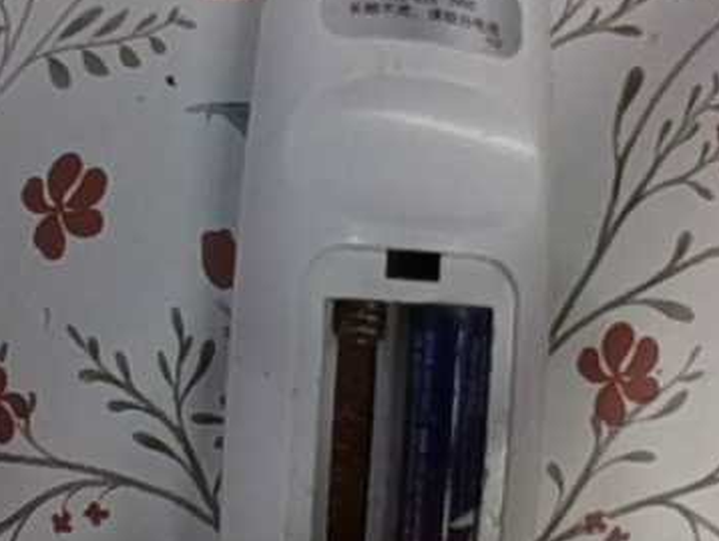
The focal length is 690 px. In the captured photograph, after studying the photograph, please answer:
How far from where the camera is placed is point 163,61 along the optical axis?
0.11 meters

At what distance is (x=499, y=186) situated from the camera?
0.09 m

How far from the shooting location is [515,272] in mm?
87

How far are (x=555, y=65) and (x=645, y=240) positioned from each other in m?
0.03

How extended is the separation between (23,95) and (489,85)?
8.1 centimetres

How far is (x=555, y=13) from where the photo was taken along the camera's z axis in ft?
0.37

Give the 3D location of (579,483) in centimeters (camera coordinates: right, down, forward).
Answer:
(3.5, 3.4, 10.2)

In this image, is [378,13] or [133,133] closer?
[378,13]

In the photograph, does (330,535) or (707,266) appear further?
(707,266)

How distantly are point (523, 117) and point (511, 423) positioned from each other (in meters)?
0.04

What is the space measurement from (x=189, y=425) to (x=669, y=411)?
3.05 inches

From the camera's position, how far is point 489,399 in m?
0.09

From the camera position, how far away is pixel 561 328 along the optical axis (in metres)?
0.10

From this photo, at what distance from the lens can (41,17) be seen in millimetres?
112

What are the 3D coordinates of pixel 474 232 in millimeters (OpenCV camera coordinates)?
(15, -5, 86)

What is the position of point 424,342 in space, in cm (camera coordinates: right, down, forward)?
(0.8, 0.9, 8.5)

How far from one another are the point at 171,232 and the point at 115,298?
0.55 inches

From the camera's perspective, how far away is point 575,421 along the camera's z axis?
103mm

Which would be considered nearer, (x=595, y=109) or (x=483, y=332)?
(x=483, y=332)

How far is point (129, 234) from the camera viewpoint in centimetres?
10.7

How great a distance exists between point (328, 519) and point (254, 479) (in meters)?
0.01
